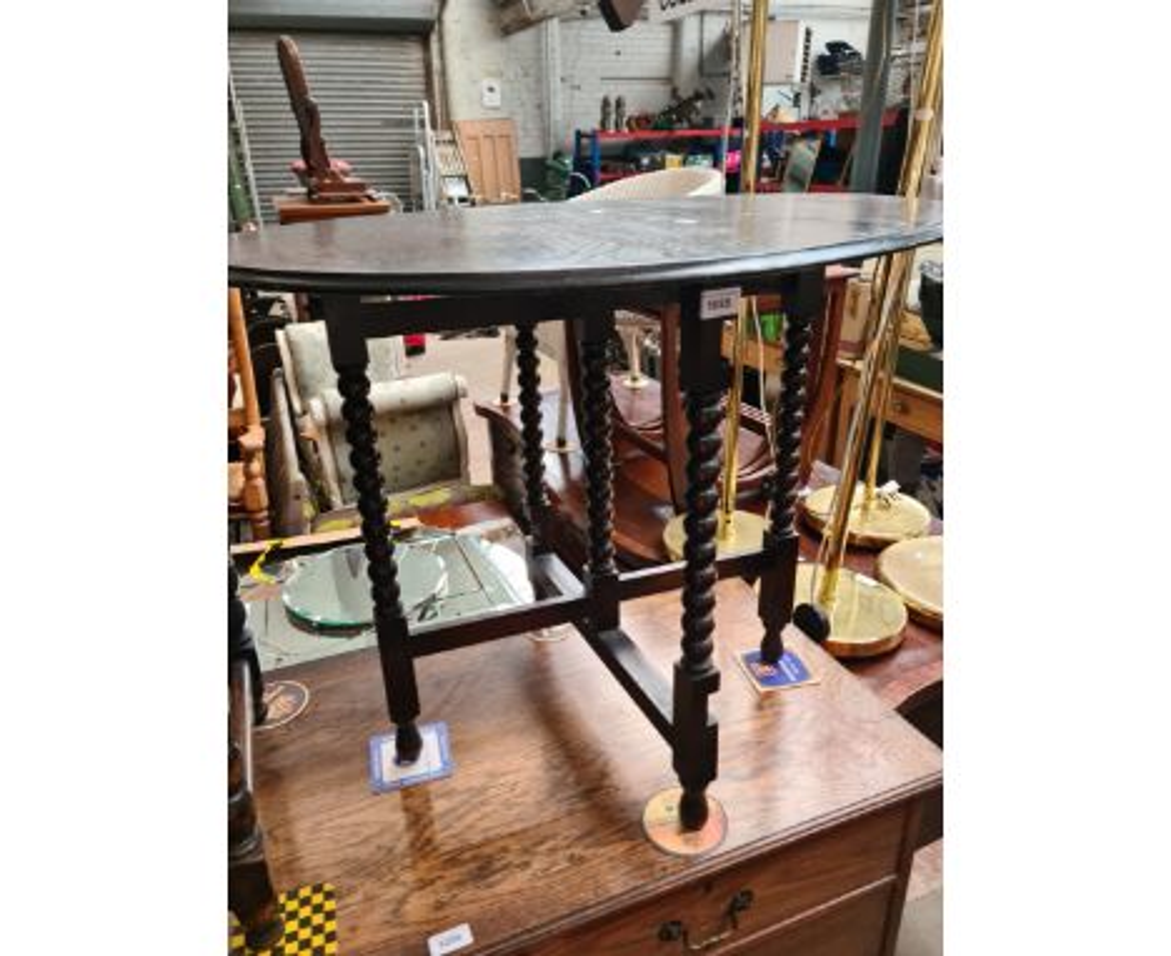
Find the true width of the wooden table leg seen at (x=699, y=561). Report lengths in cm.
~3.9 cm
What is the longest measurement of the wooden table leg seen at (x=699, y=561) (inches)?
~27.4 in
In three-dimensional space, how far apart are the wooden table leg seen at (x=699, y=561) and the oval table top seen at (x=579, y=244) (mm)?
~431 mm
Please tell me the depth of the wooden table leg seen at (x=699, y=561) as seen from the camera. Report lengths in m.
~1.267 m
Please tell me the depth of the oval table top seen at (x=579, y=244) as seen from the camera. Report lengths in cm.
~113.6 cm
